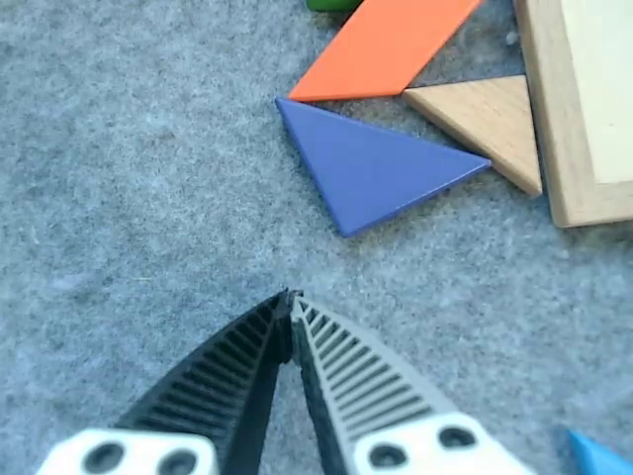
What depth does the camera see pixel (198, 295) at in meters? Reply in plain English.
0.14 metres.

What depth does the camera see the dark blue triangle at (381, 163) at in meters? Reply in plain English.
0.13 metres.

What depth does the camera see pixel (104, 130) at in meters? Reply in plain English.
0.15 metres.

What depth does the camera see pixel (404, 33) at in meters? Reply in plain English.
0.13 metres.

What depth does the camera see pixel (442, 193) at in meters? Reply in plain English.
0.13 metres.

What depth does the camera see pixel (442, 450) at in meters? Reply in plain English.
0.07 metres.

